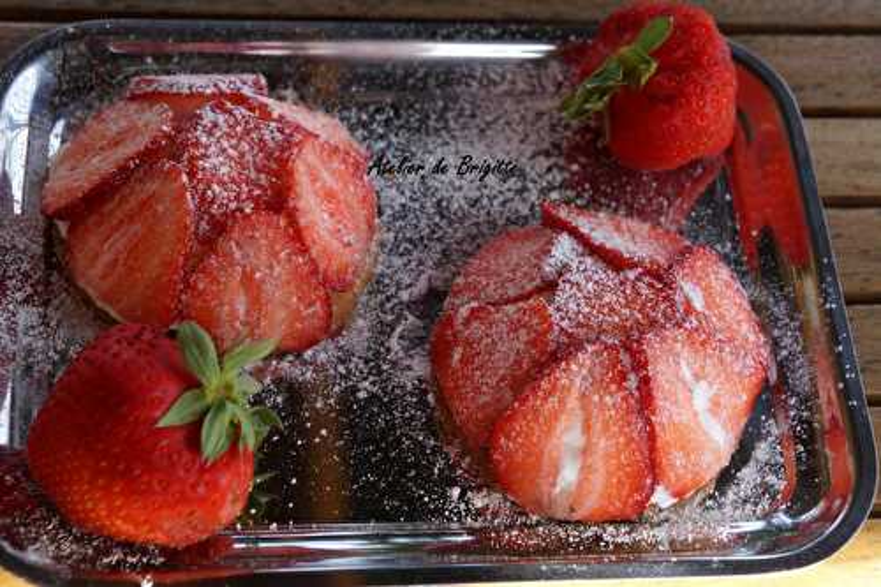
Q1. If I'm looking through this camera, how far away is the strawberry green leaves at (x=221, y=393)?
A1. Roughly 34.5 cm

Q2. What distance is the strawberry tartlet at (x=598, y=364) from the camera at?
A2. Roughly 37.7 cm

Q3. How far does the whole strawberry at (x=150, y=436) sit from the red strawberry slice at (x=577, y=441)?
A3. Roughly 9.5 cm

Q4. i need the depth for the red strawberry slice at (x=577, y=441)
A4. Roughly 37.6 cm

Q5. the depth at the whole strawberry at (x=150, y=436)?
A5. Roughly 34.4 cm

